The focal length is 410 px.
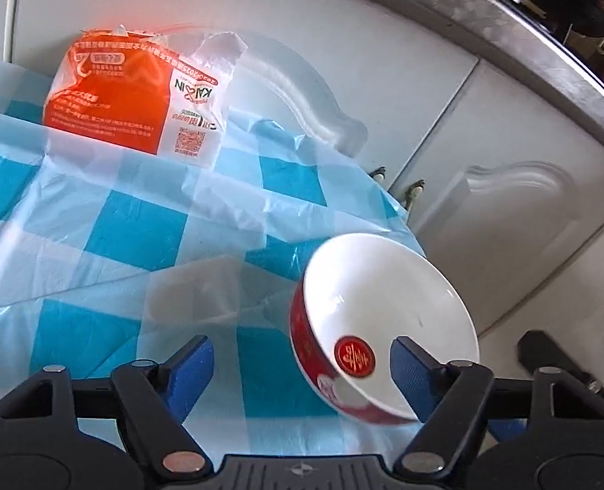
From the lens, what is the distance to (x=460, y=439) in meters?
0.066

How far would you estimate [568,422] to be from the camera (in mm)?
62

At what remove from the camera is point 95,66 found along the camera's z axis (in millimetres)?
232

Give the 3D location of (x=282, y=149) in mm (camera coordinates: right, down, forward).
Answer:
(-17, -82, 346)

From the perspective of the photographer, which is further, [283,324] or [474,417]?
[283,324]

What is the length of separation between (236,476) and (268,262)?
0.690ft

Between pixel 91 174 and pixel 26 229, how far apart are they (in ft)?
0.205

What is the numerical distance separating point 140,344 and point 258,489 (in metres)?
0.156

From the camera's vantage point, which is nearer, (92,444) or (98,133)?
(92,444)

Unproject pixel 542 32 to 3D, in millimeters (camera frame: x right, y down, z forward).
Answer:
(216, -196, 288)

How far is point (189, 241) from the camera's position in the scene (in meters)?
0.248

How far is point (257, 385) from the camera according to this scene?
20.7cm

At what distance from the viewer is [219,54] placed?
0.279 meters

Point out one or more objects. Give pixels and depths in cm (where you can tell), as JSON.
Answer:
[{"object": "red-and-white bowl", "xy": [384, 331]}, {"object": "blue-checked plastic tablecloth", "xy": [121, 227], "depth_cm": 22.9}, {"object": "orange-and-white packet", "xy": [132, 101], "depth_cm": 23.9}, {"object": "white cabinet doors", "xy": [549, 205]}]

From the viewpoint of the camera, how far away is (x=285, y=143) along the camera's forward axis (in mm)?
350

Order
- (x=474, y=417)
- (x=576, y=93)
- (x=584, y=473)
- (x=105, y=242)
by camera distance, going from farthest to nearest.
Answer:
(x=576, y=93)
(x=105, y=242)
(x=474, y=417)
(x=584, y=473)

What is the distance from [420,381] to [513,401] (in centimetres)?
3.4

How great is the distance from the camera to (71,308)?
0.601 ft
